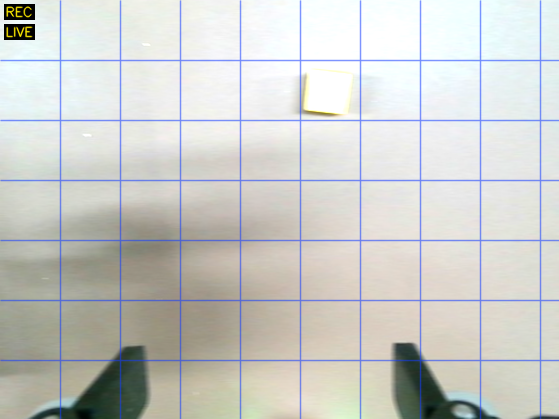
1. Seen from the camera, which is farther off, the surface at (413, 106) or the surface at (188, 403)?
The surface at (188, 403) is further.
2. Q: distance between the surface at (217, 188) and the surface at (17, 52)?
Best guess: 12.8 in.
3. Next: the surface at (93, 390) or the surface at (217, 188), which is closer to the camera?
The surface at (93, 390), by the look of it.
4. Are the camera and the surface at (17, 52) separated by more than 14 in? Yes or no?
yes
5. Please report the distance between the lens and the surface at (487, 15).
Its depth is about 20.6 in.
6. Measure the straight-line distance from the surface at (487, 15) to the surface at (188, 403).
Just about 29.3 in.
